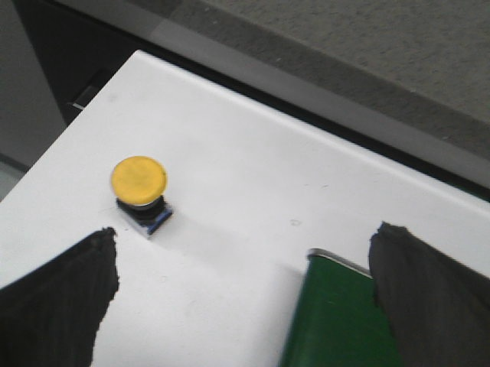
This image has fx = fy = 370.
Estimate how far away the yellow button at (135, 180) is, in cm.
24.9
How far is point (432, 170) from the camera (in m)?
0.400
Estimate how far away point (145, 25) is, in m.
0.401
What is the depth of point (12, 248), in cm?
29.3
